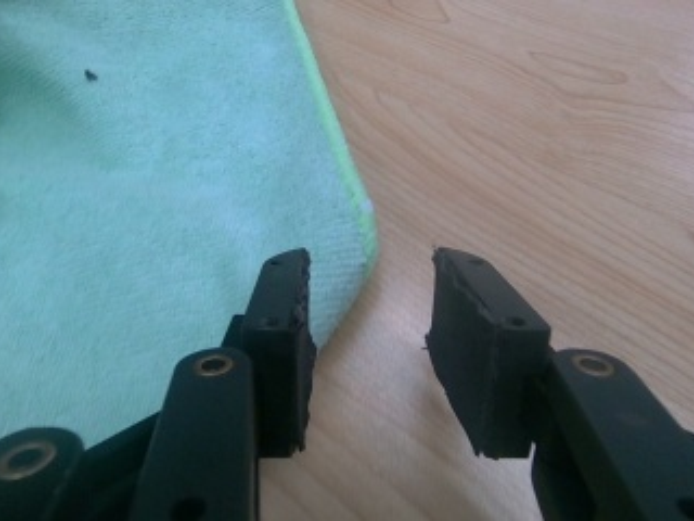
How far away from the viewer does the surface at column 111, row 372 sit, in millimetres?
I'd estimate 134mm.

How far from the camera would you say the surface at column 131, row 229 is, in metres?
That's 0.164m.

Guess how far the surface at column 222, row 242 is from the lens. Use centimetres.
Approximately 15.6cm.

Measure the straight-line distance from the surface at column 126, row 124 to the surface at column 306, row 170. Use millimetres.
Around 81mm, point to point.

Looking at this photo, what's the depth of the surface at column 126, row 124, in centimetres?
The surface at column 126, row 124 sits about 18.5cm away.

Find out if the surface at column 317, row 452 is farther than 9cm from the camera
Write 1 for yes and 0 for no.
1

